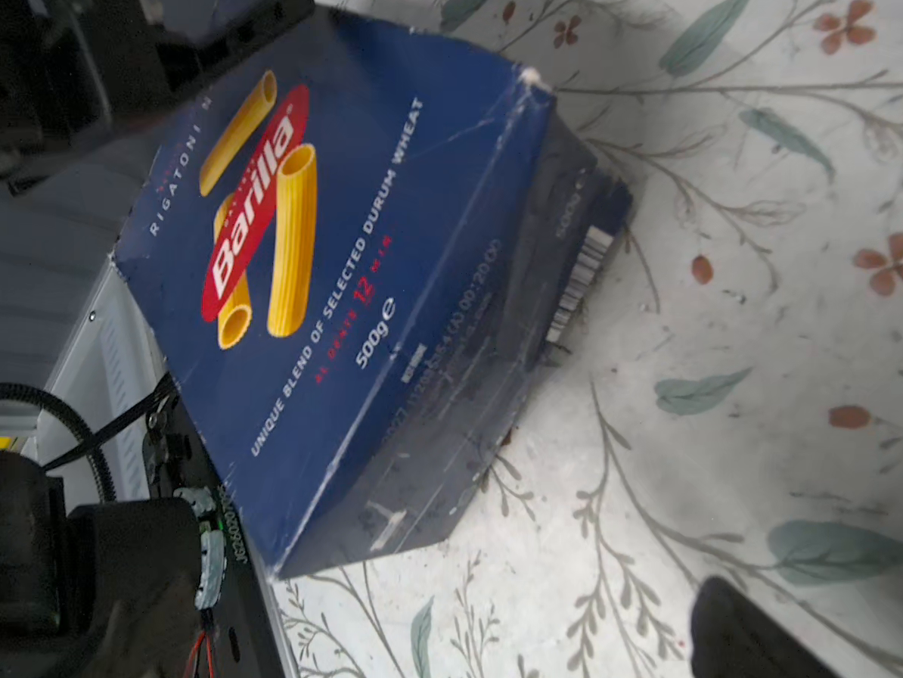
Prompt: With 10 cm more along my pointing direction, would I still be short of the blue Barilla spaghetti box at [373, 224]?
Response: No

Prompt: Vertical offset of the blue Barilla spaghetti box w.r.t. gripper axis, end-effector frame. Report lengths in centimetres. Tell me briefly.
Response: Nudge it 4.6 cm up.

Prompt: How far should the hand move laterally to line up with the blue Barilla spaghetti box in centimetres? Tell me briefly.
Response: 1.7 cm left, roughly.

